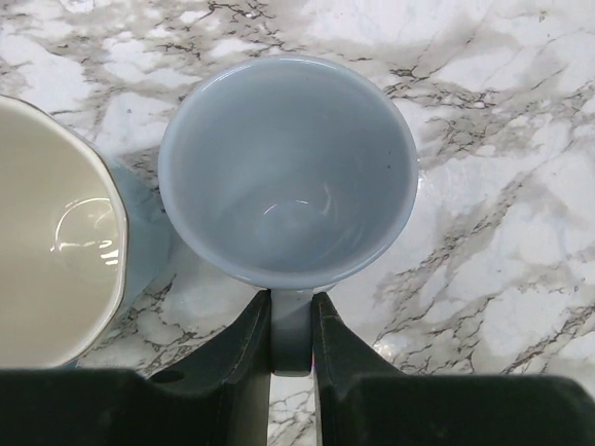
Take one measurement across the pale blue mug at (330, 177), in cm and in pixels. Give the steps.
Physical span ≈ 8.0 cm
Edge pixels: (208, 260), (407, 125)
Span in pixels = √((407 − 208)² + (260 − 125)²) = 240 px
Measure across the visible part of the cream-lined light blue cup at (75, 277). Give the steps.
Physical span ≈ 6.3 cm
Edge pixels: (75, 135), (75, 357)
Span in pixels = 357 − 135 = 222 px
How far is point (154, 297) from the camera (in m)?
0.22
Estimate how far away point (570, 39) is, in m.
0.26
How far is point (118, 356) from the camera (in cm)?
22.2
